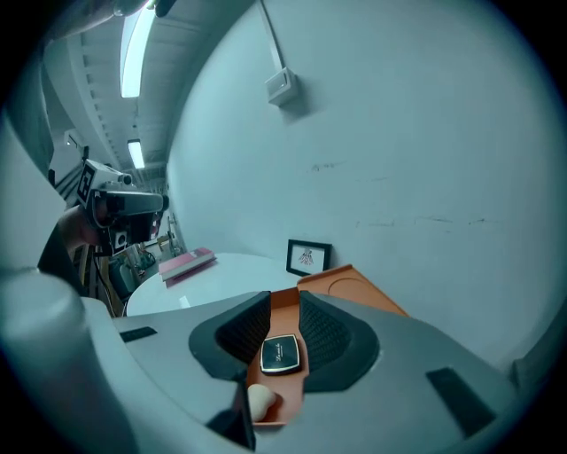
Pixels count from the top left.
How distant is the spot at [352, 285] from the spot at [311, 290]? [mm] Approximately 85 millimeters.
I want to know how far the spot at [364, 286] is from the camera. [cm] Around 22.8 centimeters.
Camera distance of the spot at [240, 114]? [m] I'd estimate 0.452 meters.
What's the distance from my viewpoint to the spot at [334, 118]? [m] Roughly 0.262 meters from the viewpoint.
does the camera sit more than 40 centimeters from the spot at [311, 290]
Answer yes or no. No.
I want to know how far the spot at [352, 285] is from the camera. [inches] That's 9.6 inches.
